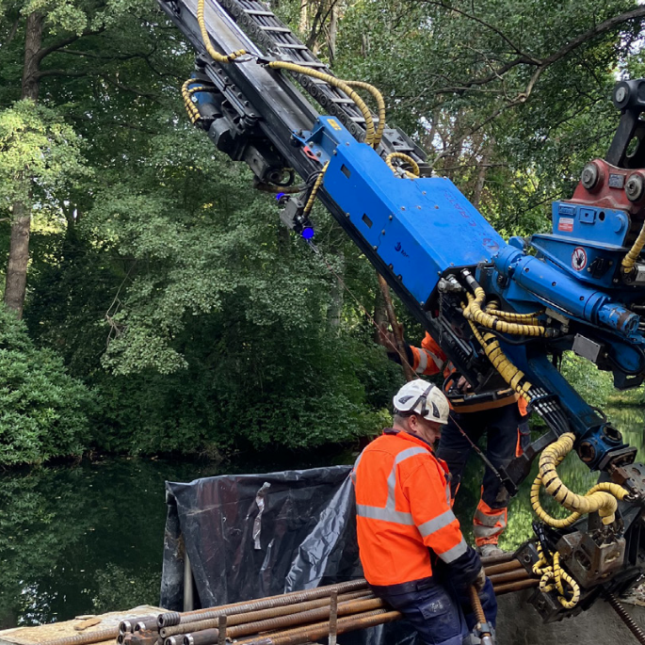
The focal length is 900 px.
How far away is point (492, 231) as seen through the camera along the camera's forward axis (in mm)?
4847

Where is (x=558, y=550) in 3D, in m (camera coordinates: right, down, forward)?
(1.08, 1.04, 4.03)

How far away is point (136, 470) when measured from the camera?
1656cm

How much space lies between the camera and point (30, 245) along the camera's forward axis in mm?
22211

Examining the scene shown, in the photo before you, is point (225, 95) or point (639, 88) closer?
point (639, 88)

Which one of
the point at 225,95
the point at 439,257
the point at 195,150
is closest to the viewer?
the point at 439,257

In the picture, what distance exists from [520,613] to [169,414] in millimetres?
14318

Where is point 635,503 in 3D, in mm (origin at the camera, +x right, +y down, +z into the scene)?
(1394, 806, 3923)

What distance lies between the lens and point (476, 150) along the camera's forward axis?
65.8 ft

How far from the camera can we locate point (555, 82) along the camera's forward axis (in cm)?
1161

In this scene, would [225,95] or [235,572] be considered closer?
[235,572]

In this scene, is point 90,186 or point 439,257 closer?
point 439,257

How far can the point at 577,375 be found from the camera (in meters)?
22.6

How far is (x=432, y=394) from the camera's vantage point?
3.81 metres

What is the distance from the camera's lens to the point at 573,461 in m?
19.1

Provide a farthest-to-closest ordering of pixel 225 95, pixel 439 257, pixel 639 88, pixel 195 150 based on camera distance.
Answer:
1. pixel 195 150
2. pixel 225 95
3. pixel 439 257
4. pixel 639 88

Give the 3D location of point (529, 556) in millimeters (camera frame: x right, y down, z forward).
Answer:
(1020, 1149, 4351)

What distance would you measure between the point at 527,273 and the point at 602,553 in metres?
1.28

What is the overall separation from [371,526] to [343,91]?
2.98m

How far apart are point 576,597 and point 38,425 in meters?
13.4

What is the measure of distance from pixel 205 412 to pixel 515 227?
852 cm

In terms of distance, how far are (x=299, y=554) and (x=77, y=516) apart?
26.4ft

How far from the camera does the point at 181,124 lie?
1736 centimetres
